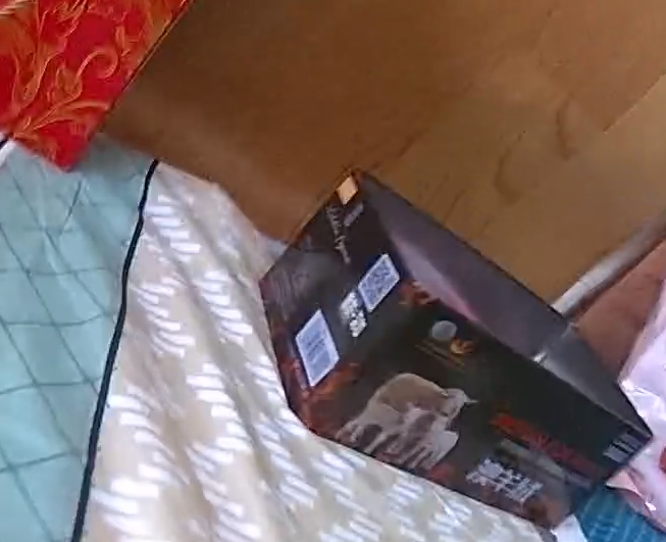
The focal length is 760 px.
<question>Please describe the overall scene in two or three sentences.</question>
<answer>An open black box bearing printed animals, labels and red and white lettering rests at an angle on beige fabric with white markings. To the left is pale green fabric with a grid of lines, bordered by a dark strip, and a red item with a gold floral design occupies the upper left corner. A brown surface fills much of the upper part of the view, with pink material at the right edge.</answer>
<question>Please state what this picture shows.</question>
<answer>The picture shows an open, dark printed box with images of animals on its side, resting on patterned fabric beside a brown surface.</answer>
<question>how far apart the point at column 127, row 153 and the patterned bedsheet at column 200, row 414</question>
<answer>196 mm</answer>
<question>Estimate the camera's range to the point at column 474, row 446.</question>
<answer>364 mm</answer>
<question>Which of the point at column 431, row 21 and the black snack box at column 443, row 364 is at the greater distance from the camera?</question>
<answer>the point at column 431, row 21</answer>
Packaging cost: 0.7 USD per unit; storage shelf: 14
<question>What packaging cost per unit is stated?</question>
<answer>0.7 USD per unit</answer>
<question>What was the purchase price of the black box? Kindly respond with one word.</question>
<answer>Indeterminable</answer>
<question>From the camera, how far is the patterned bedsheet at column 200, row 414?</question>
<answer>289 mm</answer>
